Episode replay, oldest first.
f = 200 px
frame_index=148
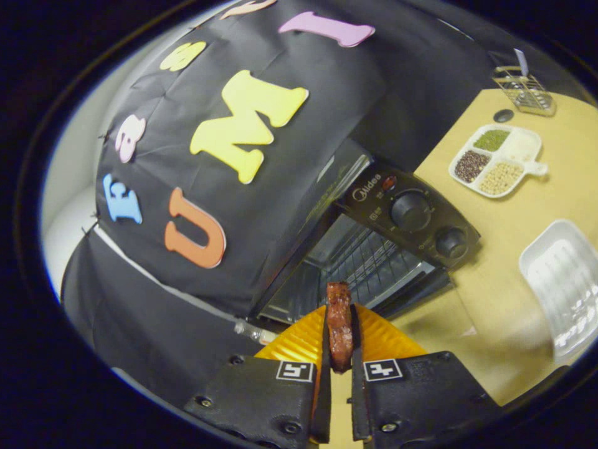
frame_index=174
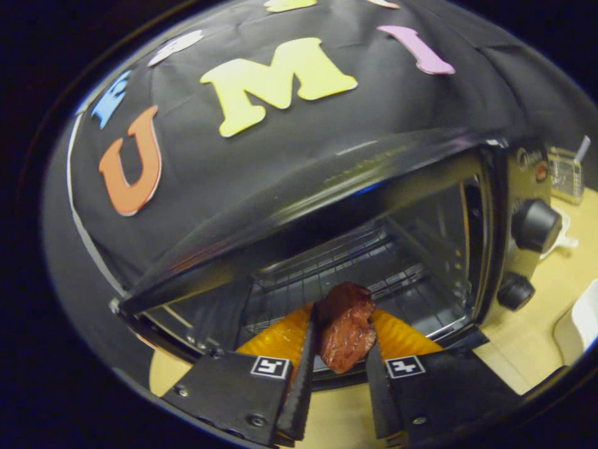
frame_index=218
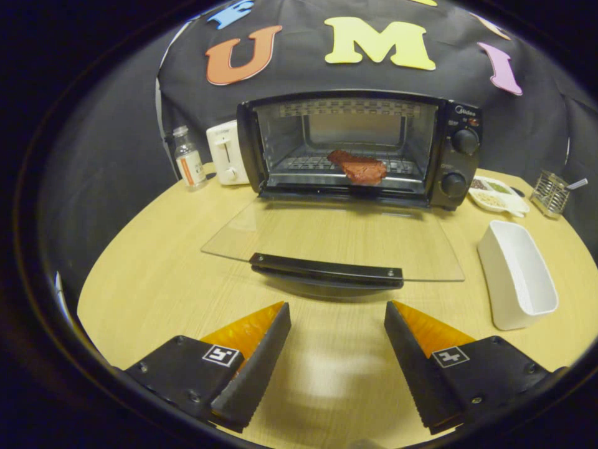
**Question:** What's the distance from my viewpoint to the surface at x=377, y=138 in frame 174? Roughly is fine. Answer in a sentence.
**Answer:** In camera coordinates, the surface at x=377, y=138 in frame 174 has a depth of 404 mm.

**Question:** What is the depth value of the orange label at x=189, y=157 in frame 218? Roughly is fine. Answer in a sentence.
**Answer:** Measured from the camera, the orange label at x=189, y=157 in frame 218 is 421 mm away.

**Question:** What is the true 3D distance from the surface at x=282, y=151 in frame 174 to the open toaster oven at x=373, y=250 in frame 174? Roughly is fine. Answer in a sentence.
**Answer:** The direct distance between the surface at x=282, y=151 in frame 174 and the open toaster oven at x=373, y=250 in frame 174 works out to 311 mm.

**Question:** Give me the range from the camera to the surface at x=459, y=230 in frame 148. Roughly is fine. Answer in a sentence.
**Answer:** The photo places the surface at x=459, y=230 in frame 148 at a depth of 156 mm.

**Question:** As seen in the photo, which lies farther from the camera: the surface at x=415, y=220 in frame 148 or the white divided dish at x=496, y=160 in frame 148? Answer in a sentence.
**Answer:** Of the surface at x=415, y=220 in frame 148 and the white divided dish at x=496, y=160 in frame 148, the one farther from the camera is the white divided dish at x=496, y=160 in frame 148.

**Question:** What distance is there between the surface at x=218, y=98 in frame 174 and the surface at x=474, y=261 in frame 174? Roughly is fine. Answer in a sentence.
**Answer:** The segment joining the surface at x=218, y=98 in frame 174 and the surface at x=474, y=261 in frame 174 has a length of 604 mm.

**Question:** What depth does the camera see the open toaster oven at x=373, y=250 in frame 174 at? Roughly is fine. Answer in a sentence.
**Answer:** Along the camera's viewing axis, the open toaster oven at x=373, y=250 in frame 174 is 278 mm out.

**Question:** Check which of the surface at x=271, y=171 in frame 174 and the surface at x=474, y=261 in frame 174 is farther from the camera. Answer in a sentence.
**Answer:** Between the surface at x=271, y=171 in frame 174 and the surface at x=474, y=261 in frame 174, the more distant from the lens is the surface at x=271, y=171 in frame 174.

